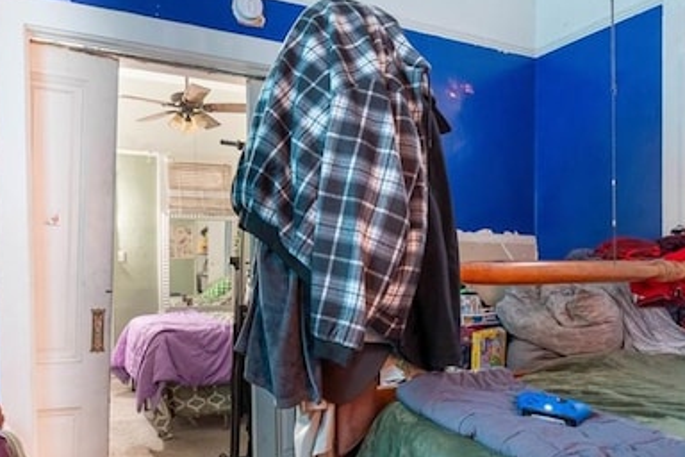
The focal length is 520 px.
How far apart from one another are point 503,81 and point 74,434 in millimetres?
2745

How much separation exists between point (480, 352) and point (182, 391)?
7.80 ft

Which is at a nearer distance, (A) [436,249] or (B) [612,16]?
(A) [436,249]

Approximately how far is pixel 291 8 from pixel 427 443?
2.01 meters

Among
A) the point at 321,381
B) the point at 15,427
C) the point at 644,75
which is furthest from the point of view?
the point at 644,75

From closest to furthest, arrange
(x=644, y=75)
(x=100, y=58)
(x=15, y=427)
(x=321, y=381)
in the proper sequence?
1. (x=321, y=381)
2. (x=15, y=427)
3. (x=100, y=58)
4. (x=644, y=75)

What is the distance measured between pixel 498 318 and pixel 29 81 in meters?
1.96

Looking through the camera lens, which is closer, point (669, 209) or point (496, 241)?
point (669, 209)

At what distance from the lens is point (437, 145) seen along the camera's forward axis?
1242 millimetres

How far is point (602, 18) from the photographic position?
8.89 feet

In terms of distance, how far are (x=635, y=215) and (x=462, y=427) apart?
1.93 metres

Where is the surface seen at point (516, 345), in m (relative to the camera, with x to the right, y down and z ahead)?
(0.59, 0.41, 1.84)

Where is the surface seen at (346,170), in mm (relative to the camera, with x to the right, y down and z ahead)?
(3, -110, 1029)

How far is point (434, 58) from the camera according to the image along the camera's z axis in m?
2.75

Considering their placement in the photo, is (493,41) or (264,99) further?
(493,41)

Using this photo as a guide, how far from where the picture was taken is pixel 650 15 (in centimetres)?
250

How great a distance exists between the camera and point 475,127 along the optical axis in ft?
9.44

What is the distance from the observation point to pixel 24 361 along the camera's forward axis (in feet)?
5.82

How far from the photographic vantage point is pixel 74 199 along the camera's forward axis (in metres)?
2.00

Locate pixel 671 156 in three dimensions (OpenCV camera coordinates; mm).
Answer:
(1369, -290, 2368)

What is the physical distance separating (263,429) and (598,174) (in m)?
2.03

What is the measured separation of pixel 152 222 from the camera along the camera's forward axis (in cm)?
540

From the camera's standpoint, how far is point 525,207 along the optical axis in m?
3.00
